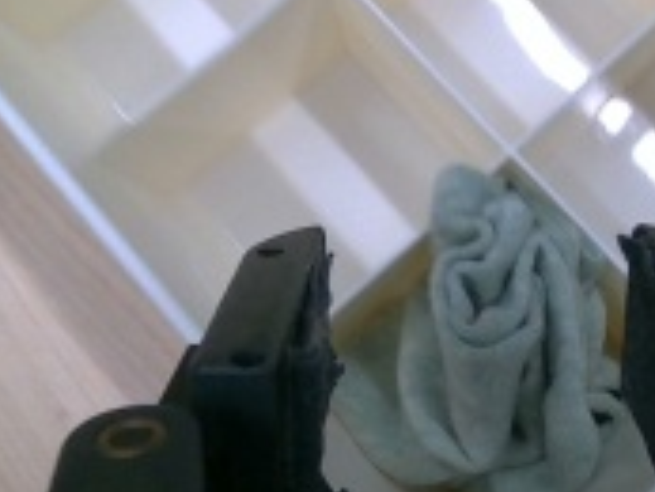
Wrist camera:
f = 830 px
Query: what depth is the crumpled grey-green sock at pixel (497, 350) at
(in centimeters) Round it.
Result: 14 centimeters
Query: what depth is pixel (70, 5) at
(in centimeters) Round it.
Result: 22 centimeters
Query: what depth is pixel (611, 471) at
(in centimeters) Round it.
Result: 14 centimeters
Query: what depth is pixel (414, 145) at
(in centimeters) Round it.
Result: 21 centimeters
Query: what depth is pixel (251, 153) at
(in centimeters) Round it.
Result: 22 centimeters
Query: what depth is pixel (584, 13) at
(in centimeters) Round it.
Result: 21 centimeters
